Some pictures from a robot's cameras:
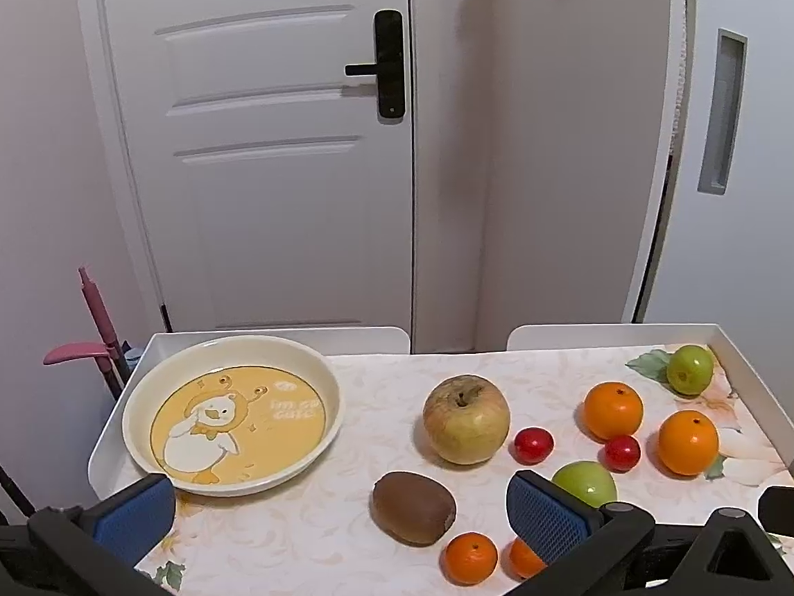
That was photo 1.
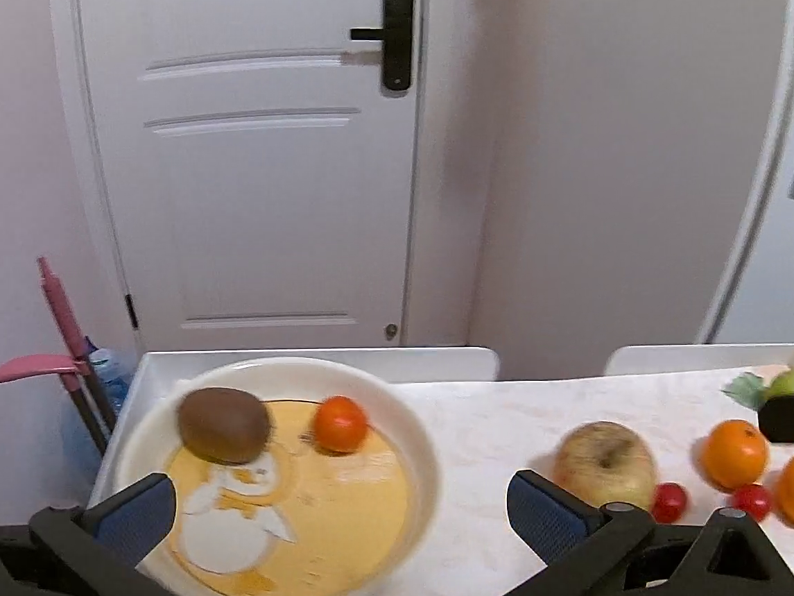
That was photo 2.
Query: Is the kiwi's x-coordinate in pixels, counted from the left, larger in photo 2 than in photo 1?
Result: no
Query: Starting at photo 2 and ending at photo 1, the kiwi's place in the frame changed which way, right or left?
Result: right
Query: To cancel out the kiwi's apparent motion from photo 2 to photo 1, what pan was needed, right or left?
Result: right
